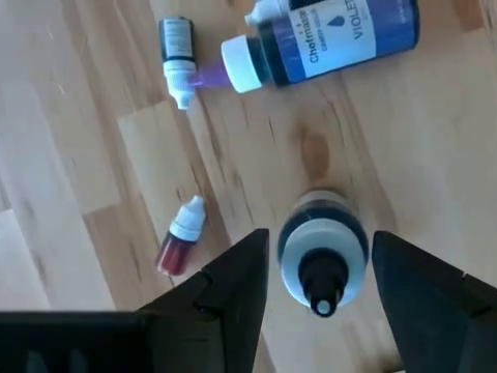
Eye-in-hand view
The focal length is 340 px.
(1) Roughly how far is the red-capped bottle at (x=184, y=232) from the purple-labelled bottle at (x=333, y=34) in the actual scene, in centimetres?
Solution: 13.0 cm
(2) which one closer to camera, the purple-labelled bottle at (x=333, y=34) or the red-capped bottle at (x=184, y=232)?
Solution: the purple-labelled bottle
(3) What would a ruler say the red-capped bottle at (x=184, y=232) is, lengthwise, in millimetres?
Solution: 48 mm
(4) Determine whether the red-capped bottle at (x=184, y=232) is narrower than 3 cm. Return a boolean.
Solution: true
